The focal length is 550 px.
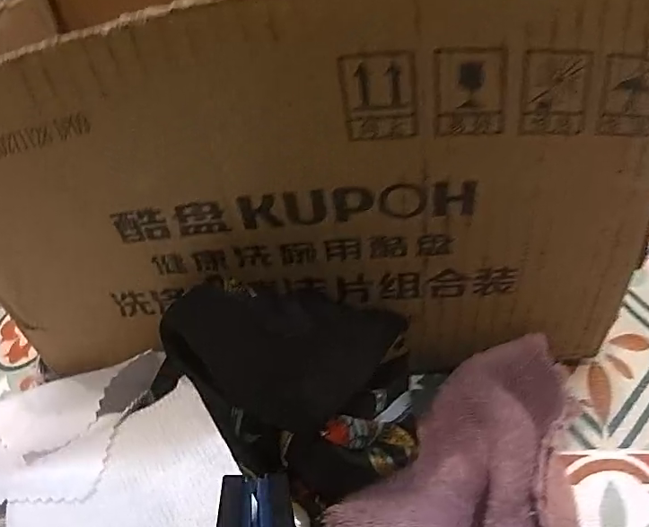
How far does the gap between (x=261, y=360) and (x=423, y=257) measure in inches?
2.22

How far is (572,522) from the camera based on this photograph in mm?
155

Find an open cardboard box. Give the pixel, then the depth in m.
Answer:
(298, 174), 0.142 m

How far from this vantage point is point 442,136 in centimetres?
13.2

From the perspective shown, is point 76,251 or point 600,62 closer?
point 600,62

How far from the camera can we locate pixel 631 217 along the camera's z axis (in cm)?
14.9

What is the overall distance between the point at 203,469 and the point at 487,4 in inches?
5.55

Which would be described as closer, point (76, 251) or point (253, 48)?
point (253, 48)

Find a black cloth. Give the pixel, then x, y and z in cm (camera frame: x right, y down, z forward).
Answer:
(289, 354), at (-1.0, 2.6, 15.5)

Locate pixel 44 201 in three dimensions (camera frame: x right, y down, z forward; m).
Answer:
(-0.081, -0.020, 0.147)

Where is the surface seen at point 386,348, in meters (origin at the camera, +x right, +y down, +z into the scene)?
(0.018, 0.025, 0.161)

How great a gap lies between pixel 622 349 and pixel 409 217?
13.0cm

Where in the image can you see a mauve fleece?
[495, 490]

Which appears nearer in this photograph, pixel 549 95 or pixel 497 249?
pixel 549 95

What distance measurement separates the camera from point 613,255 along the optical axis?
16.0cm

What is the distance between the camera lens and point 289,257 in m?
0.165

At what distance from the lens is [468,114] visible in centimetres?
12.8

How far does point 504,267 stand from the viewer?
0.166 m

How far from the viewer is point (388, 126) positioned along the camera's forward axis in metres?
0.131
